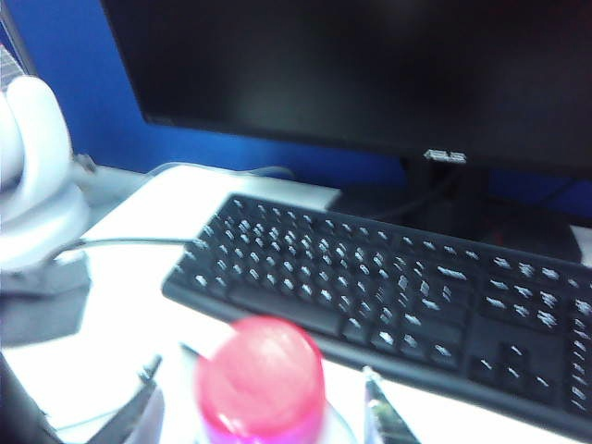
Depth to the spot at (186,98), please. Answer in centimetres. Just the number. 40.1
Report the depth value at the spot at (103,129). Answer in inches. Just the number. 26.4
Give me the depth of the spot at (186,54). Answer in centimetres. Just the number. 37.0
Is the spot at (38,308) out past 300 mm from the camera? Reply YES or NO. YES
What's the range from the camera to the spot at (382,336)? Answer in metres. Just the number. 0.349
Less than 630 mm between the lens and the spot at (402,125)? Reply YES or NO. YES
